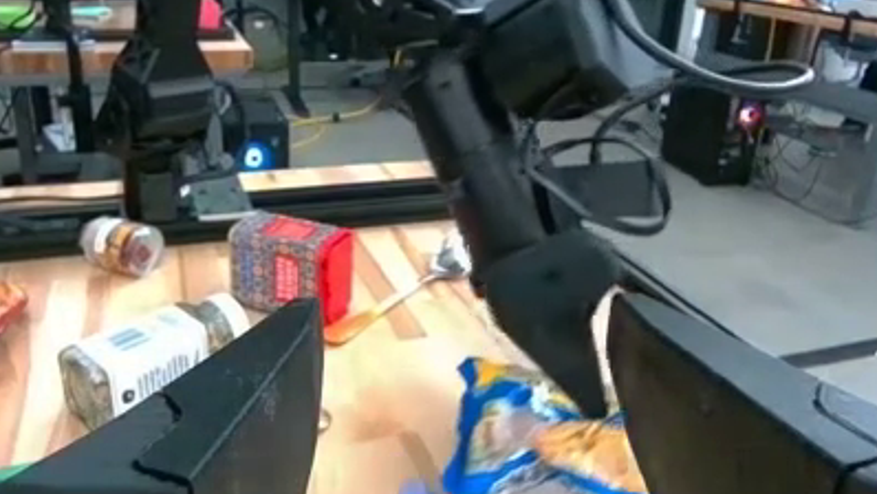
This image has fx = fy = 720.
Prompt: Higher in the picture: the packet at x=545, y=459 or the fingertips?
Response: The fingertips

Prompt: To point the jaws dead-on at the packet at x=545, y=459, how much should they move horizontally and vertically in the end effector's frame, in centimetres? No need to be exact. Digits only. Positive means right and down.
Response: (6, 19)

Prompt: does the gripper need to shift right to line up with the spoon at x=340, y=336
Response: No

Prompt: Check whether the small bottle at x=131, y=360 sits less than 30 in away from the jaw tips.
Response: Yes

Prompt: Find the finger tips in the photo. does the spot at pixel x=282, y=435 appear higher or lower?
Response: Lower

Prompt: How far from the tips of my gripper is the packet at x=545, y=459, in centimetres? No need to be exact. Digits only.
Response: 29

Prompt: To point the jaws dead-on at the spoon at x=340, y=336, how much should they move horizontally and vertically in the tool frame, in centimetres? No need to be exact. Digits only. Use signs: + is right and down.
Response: (-6, 21)

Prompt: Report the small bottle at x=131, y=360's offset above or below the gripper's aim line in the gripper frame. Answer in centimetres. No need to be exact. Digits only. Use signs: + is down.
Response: 17

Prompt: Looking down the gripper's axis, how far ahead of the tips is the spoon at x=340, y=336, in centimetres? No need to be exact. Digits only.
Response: 36

